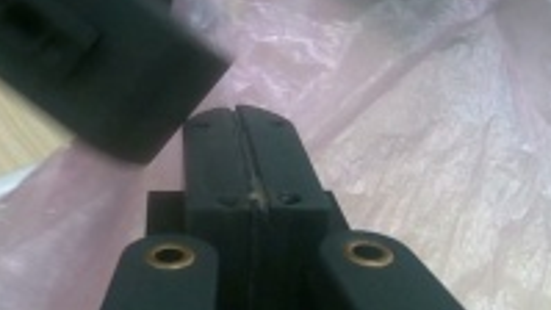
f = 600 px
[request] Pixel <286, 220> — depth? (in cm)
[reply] 7.8 centimeters from the camera.
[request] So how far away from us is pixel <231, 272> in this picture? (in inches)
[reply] About 3.1 inches from the camera.
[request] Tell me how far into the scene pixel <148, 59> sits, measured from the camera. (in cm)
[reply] 7.2 centimeters from the camera.
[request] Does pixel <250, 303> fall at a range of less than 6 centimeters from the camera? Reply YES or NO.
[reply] NO.
